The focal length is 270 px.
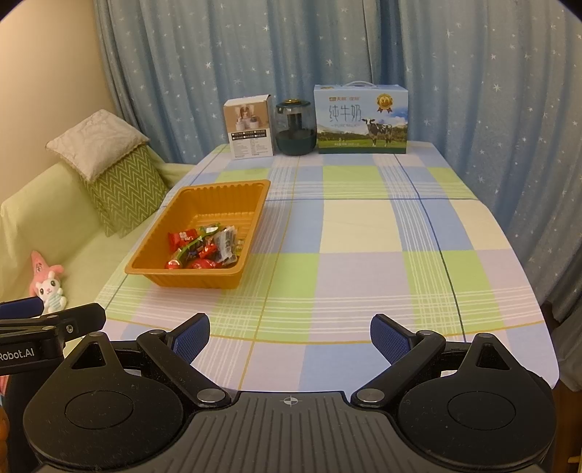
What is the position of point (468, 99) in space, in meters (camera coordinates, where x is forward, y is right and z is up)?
(0.680, 0.616, 0.526)

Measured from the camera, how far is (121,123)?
1.145 m

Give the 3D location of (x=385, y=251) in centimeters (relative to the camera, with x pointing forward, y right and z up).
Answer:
(45.3, 16.5, 0.0)

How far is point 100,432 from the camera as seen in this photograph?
0.036 meters

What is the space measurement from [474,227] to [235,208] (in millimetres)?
518

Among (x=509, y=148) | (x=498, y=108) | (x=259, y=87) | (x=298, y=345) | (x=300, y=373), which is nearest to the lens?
(x=300, y=373)

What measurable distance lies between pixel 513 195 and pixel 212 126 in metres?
1.427

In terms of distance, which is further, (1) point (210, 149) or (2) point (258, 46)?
(1) point (210, 149)

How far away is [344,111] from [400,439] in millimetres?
801

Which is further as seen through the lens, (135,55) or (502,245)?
(135,55)

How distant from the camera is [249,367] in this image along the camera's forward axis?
325 millimetres

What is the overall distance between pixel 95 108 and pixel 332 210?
164.4 cm

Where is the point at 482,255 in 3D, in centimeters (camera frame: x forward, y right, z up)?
(40.9, 35.3, -0.8)

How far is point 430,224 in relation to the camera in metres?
0.492

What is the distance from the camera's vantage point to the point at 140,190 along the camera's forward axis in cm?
122.4

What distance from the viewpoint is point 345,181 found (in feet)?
2.120

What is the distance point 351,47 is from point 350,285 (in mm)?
781

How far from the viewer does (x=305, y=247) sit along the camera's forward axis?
0.485 m

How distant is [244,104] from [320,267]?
1.845 ft

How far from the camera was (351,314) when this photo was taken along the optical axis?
14.50 inches

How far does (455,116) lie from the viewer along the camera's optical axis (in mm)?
747

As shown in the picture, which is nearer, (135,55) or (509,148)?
(509,148)

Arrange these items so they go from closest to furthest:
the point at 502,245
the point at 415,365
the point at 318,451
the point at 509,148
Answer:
1. the point at 318,451
2. the point at 415,365
3. the point at 502,245
4. the point at 509,148
